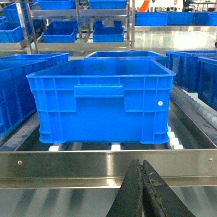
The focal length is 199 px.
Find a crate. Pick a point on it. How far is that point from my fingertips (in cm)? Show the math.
Where the fingertips would meet: at (136, 167), depth: about 10.1 cm
Crate: at (101, 99), depth: about 42.0 cm
Forward = object depth - fingertip depth = 42.0 - 10.1 = 31.9 cm
Right of the fingertips: about -4.5 cm
Down from the fingertips: about -7.3 cm
Distance = sqrt(forward^2 + right^2 + down^2) = sqrt(31.9^2 + (-4.5)^2 + (-7.3)^2) = 33.0 cm
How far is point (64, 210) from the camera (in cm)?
70.2
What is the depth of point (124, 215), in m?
0.06
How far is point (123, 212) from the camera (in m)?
0.07
